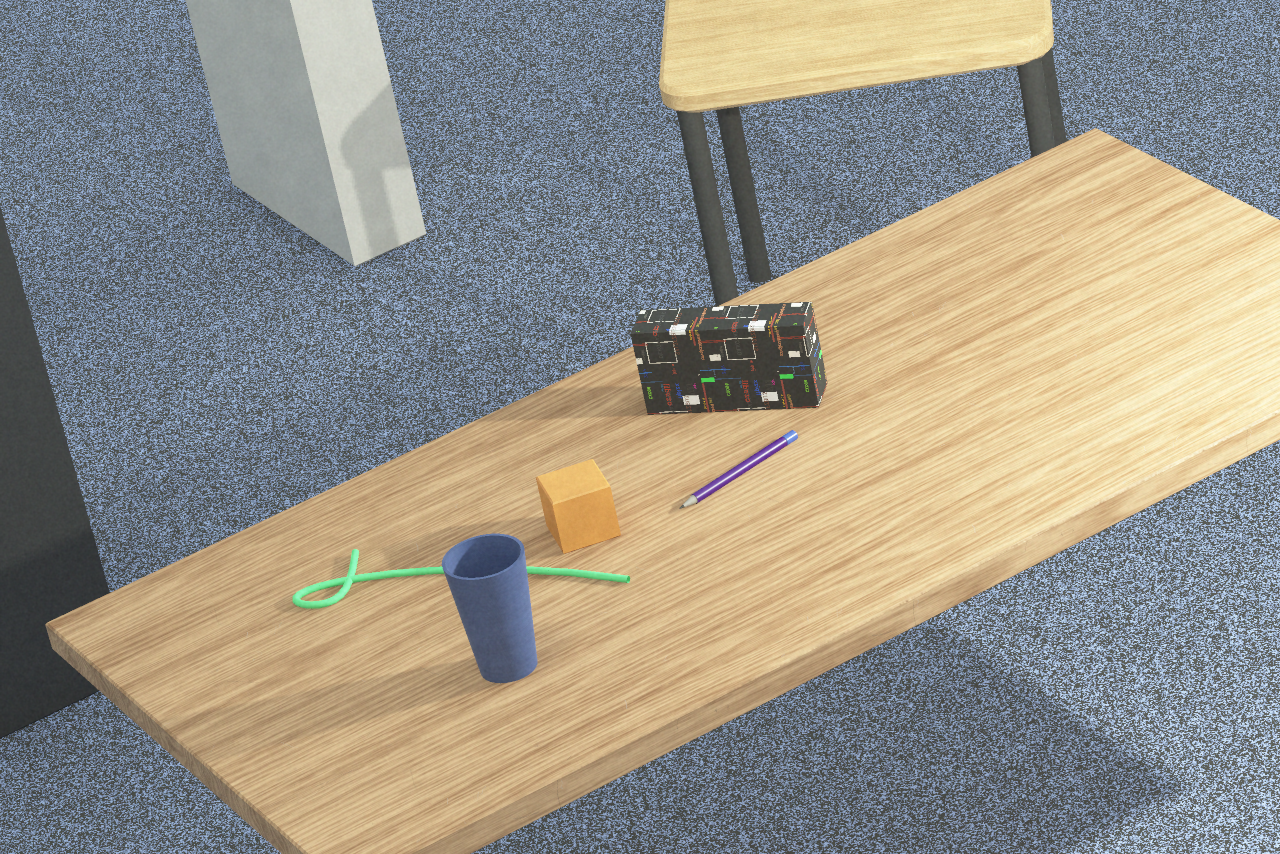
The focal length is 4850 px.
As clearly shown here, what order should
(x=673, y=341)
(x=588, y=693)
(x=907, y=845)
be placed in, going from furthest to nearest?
(x=907, y=845), (x=673, y=341), (x=588, y=693)

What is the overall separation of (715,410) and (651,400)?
0.195 feet

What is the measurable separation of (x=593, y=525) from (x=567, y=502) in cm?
3.5

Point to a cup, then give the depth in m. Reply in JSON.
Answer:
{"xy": [494, 604], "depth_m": 4.018}

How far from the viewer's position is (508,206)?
6207 mm

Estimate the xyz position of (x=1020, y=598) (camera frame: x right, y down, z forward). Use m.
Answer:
(0.408, 0.184, 5.199)

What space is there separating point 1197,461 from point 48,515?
1557 mm

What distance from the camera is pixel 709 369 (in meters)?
4.366

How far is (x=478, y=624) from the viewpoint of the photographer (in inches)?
158.77

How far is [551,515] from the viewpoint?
13.859 ft

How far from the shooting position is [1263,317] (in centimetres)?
435.6

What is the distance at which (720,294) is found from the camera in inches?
215.99

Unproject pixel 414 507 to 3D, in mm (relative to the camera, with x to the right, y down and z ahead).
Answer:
(-202, 72, 4343)

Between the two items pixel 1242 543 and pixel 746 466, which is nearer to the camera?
pixel 746 466

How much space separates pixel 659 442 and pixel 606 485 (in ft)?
0.540

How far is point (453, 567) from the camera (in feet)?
13.293

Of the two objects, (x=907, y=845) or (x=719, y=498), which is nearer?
(x=719, y=498)

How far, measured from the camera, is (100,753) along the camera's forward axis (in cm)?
527.0
